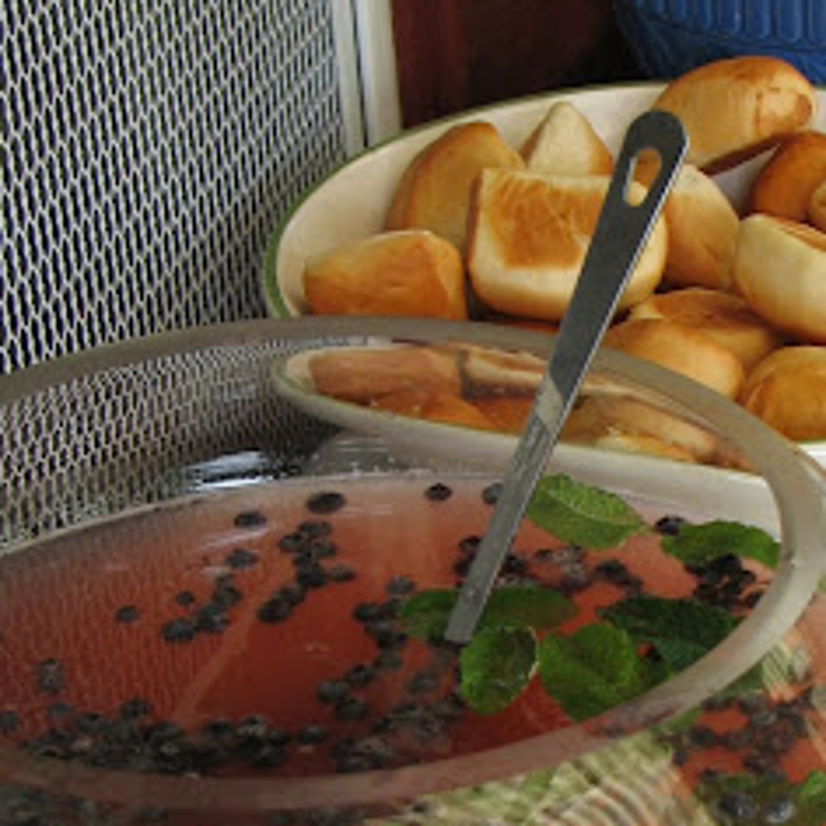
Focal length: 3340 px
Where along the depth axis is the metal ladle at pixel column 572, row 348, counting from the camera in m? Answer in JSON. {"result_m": 1.044}
